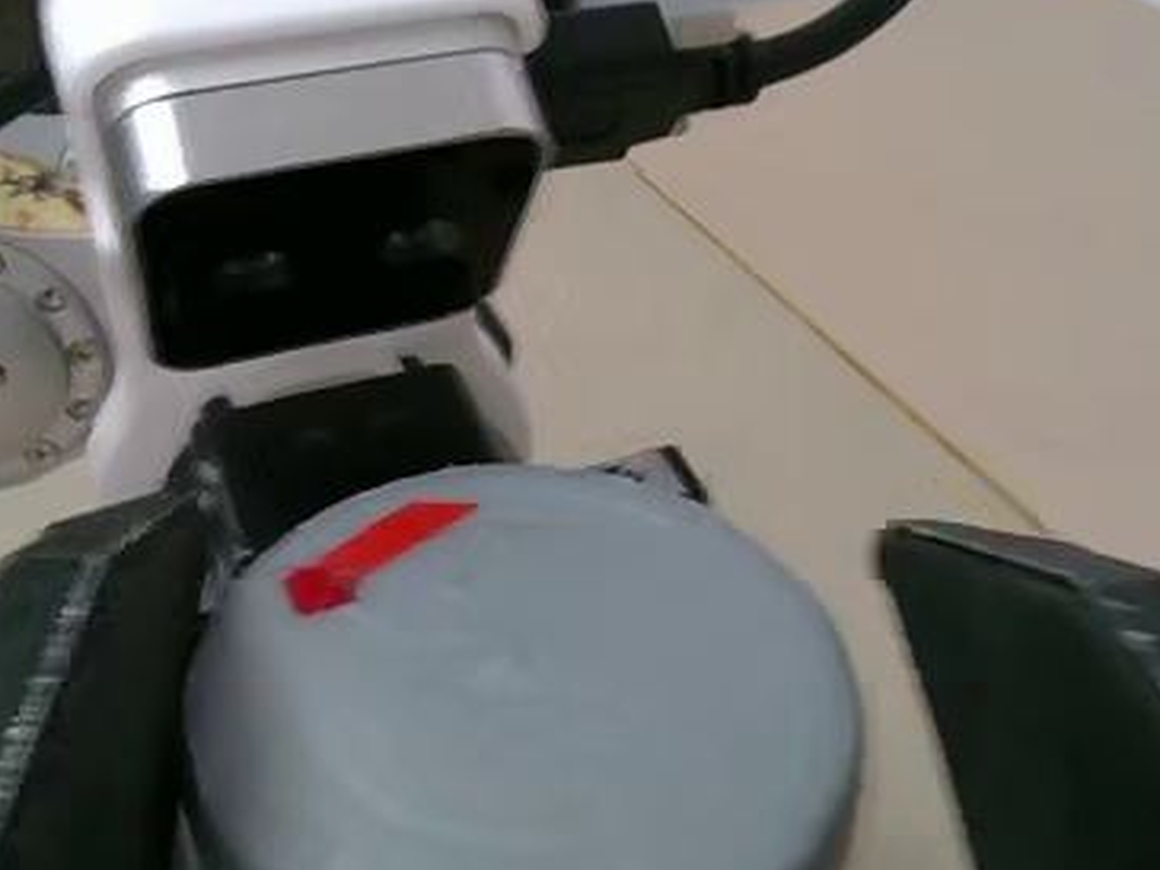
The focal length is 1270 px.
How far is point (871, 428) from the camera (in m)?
0.446
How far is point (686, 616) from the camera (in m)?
0.093
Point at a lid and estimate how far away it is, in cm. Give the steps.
Position in the image: (524, 747)
Endpoints: (189, 769), (858, 769)
Span in the image = 858 − 189 = 669 px
Actual span ≈ 4.5 cm
Depth = focal length × actual span ÷ span in the image = 1270 × 4.5 ÷ 669 = 8.5 cm
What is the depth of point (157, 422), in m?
0.167
